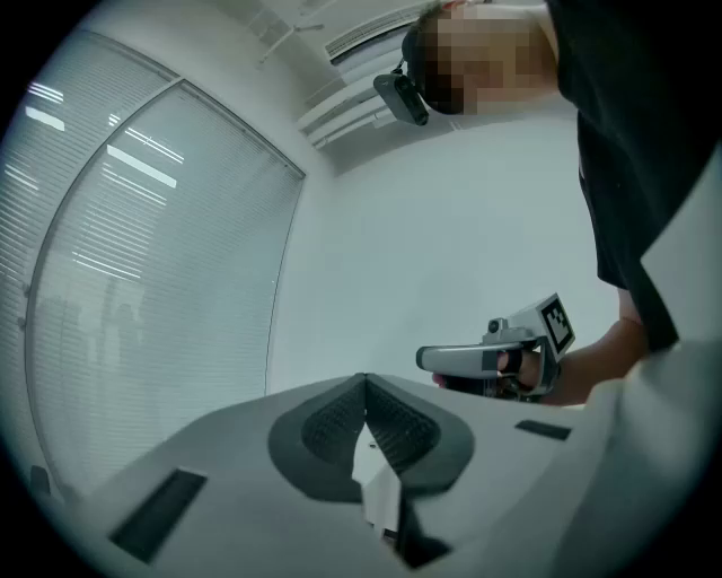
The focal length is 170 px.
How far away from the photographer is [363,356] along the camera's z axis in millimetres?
836

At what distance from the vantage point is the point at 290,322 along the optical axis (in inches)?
37.59

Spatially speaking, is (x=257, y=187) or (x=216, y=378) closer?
(x=216, y=378)

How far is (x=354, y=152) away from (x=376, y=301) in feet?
5.567

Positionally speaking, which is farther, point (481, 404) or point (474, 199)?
point (474, 199)

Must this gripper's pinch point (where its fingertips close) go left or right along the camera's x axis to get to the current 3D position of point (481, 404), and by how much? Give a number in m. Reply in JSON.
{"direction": "right", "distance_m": 0.042}

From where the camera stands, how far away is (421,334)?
732 millimetres

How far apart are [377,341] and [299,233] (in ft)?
2.877

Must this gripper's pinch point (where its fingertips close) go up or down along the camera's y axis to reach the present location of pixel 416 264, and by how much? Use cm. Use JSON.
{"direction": "up", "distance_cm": 17.3}

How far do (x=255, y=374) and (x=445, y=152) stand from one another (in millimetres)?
1860

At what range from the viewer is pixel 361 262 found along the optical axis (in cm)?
104.3

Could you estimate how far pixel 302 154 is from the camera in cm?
123.0

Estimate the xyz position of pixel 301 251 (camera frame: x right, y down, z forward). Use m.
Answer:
(-0.408, -0.251, 1.114)

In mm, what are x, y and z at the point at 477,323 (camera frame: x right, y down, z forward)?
(487, 149, 625)

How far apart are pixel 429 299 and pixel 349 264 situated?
0.555 metres

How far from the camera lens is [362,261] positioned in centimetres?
104.4

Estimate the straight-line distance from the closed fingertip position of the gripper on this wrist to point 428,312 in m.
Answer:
0.708

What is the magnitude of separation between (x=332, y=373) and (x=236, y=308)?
2.007 ft

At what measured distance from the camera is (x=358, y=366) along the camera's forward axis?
0.832m

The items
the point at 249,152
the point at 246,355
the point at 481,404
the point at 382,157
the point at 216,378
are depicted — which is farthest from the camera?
the point at 382,157

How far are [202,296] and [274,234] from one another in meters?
0.546

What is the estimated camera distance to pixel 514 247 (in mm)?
616

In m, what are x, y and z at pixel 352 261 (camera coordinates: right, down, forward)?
(-0.058, -0.171, 1.087)

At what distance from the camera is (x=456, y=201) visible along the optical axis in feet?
2.768

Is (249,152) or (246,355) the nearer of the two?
(246,355)

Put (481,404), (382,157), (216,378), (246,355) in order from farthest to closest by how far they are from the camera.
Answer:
1. (382,157)
2. (246,355)
3. (216,378)
4. (481,404)

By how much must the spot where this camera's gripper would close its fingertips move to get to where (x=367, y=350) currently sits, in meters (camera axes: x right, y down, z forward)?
(0.021, 0.267, 0.728)
